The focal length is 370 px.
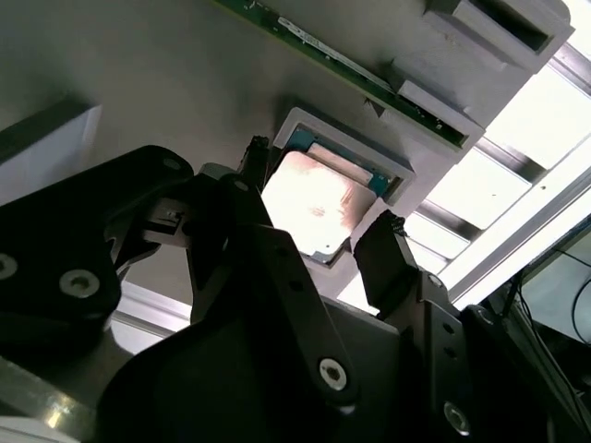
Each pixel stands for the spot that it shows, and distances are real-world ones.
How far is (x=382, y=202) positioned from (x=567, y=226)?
0.334ft

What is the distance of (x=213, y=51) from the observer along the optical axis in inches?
5.32

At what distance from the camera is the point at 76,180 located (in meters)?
0.083

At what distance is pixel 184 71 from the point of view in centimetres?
13.9

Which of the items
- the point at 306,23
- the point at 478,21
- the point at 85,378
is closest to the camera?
the point at 85,378

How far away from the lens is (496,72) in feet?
0.444

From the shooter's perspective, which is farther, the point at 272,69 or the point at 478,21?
the point at 272,69

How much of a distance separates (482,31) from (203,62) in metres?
0.095

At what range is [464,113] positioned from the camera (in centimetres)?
13.0

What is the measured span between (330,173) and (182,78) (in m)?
0.068

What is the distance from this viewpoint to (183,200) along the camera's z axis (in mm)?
100

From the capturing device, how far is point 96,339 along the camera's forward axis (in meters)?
0.062

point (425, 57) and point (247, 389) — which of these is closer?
point (247, 389)

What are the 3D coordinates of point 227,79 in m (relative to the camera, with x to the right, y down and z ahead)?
(-0.026, -0.054, 0.141)

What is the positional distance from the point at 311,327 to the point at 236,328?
0.015 metres

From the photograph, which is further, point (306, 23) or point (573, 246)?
point (573, 246)

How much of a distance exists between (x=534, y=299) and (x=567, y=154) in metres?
1.248

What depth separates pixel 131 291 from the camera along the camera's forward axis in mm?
217

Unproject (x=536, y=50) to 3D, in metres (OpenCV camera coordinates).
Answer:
(0.074, -0.052, 0.111)

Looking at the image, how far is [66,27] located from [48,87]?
26 millimetres

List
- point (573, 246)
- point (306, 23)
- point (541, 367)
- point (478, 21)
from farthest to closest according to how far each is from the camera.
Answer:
1. point (573, 246)
2. point (541, 367)
3. point (306, 23)
4. point (478, 21)

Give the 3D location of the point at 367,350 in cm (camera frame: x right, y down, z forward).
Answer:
(1.6, 2.9, 8.0)

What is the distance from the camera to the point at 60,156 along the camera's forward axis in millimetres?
138
